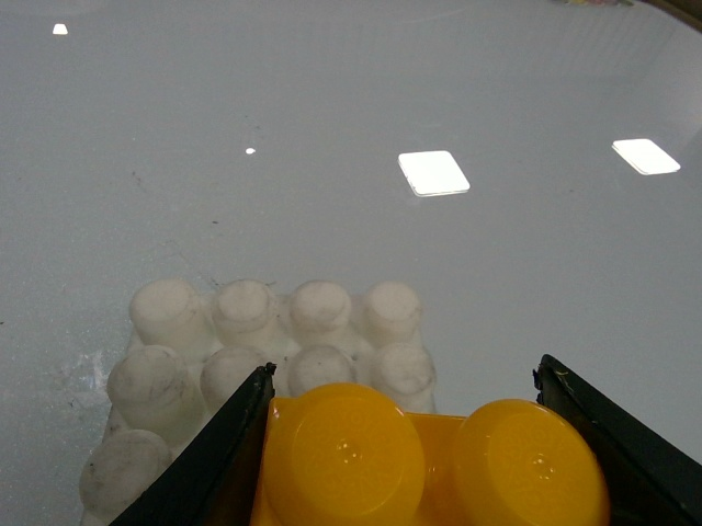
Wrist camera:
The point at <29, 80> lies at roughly 11.9 inches from the camera.
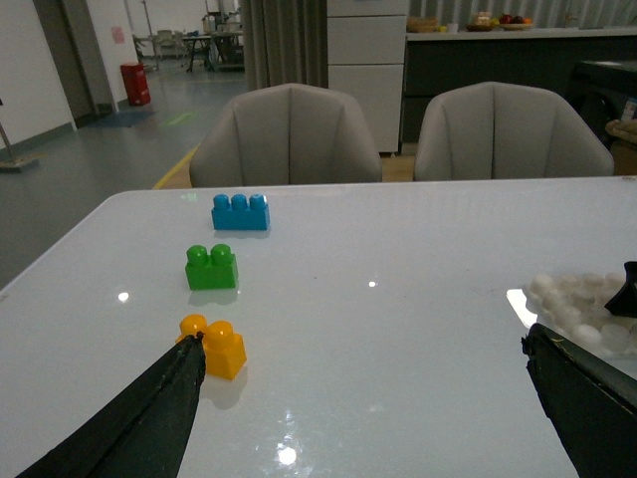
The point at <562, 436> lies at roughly 3.4 inches from the camera.
